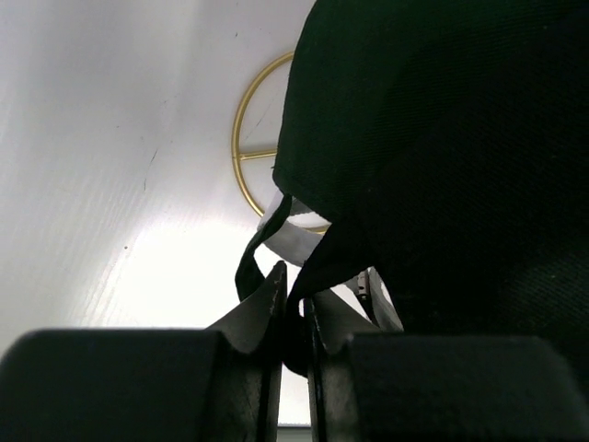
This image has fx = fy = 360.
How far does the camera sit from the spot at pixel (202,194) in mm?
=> 252
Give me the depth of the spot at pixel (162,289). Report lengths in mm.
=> 258
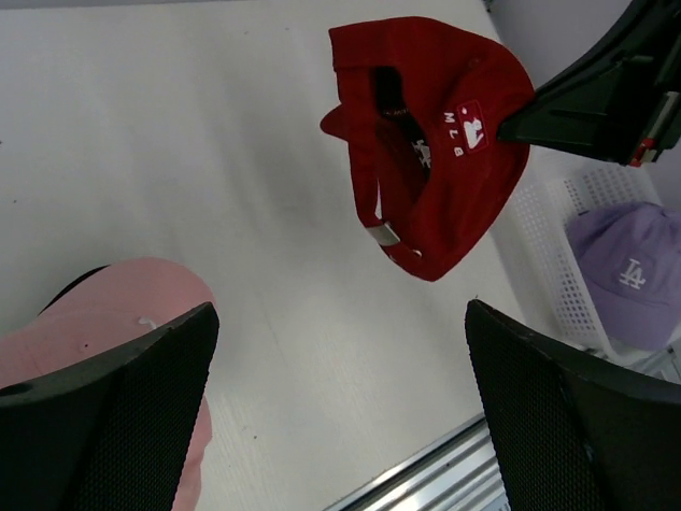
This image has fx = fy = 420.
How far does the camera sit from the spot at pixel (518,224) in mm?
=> 704
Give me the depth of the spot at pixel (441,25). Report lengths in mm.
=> 251
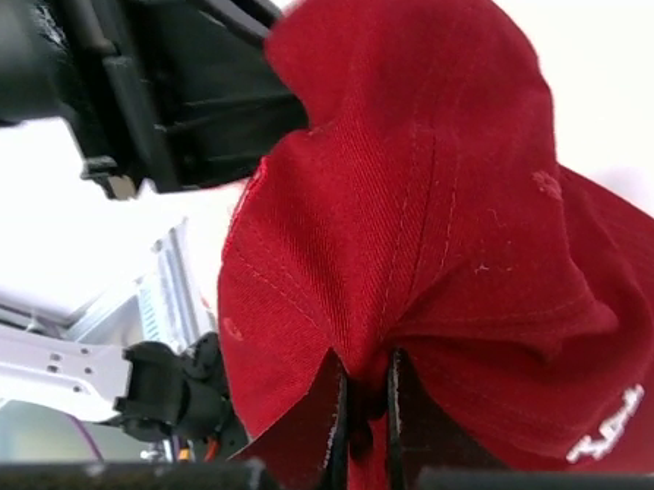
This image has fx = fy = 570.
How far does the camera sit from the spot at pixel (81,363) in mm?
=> 522
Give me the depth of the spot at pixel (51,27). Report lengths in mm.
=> 179
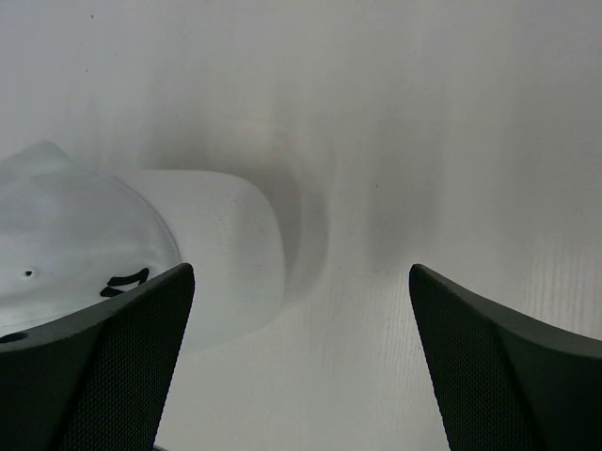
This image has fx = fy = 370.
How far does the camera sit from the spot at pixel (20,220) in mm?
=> 219
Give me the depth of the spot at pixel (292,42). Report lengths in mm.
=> 383
